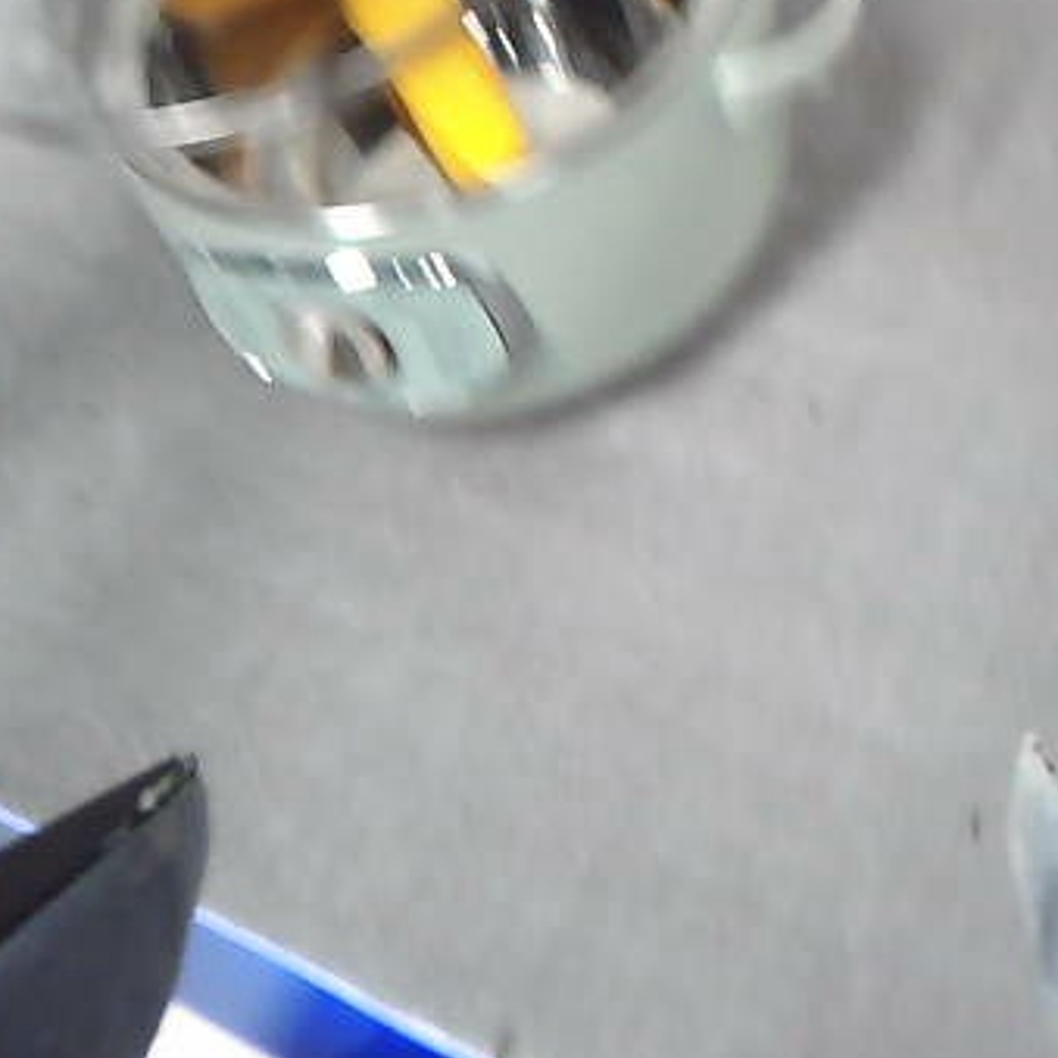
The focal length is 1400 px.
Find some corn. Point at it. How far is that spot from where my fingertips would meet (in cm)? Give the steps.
Where the fingertips would meet: pixel (644, 860), depth ≈ 12.3 cm
Corn: pixel (432, 70), depth ≈ 51.5 cm
Forward = object depth − fingertip depth = 51.5 − 12.3 = 39.2 cm
Right of the fingertips ≈ -7.5 cm
Down from the fingertips ≈ -19.5 cm
Total distance = √(forward² + right² + down²) = √(39.2² + (-7.5)² + (-19.5)²) = 44.4 cm
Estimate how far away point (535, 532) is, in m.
0.521
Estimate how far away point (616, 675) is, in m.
0.488
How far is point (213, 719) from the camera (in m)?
0.507
